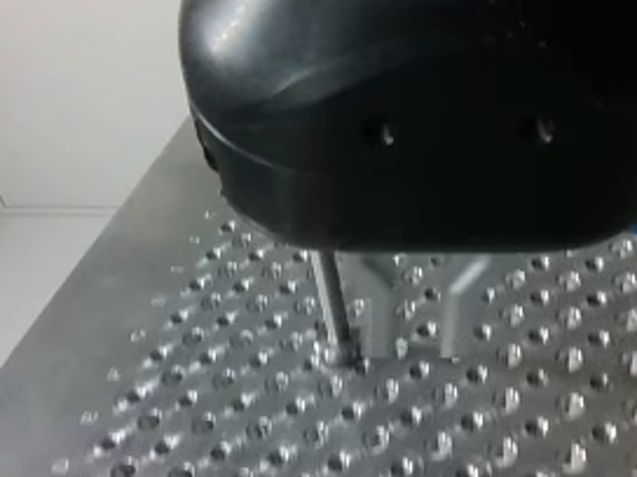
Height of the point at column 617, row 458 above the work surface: 0.000 m
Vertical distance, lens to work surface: 0.188 m
